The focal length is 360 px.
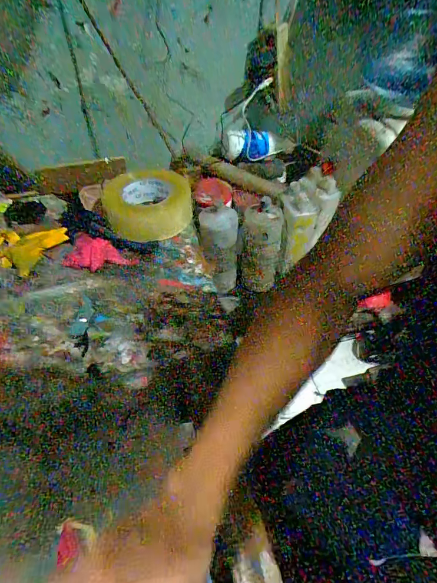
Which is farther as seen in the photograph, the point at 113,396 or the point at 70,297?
the point at 70,297

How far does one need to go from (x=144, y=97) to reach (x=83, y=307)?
1.721 feet

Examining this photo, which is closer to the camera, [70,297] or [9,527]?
[9,527]

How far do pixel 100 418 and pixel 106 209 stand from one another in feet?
1.294

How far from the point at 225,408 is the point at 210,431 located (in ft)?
0.091

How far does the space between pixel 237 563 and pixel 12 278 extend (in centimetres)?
44.5

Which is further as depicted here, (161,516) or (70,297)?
(70,297)

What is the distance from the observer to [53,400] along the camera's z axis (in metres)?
0.395

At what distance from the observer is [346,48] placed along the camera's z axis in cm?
72.8

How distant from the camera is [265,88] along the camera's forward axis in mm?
869

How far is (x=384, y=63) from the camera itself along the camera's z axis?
2.378 feet

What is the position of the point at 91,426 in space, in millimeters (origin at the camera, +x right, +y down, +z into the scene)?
(-134, 143, 383)

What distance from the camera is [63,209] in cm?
62.9

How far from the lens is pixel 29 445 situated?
367mm

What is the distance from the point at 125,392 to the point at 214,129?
0.812m

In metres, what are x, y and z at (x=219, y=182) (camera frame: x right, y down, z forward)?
(0.002, -0.266, 0.885)

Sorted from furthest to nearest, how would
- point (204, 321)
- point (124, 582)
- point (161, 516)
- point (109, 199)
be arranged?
1. point (109, 199)
2. point (204, 321)
3. point (161, 516)
4. point (124, 582)

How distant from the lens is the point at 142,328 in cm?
46.5

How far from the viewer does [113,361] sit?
1.408ft

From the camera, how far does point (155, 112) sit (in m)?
0.833

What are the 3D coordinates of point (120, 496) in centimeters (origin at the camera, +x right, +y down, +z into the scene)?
(-9.2, 19.2, 33.9)

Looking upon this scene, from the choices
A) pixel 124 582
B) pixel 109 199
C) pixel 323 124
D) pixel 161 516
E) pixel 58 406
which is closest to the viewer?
pixel 124 582

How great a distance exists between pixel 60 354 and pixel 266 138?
0.770m
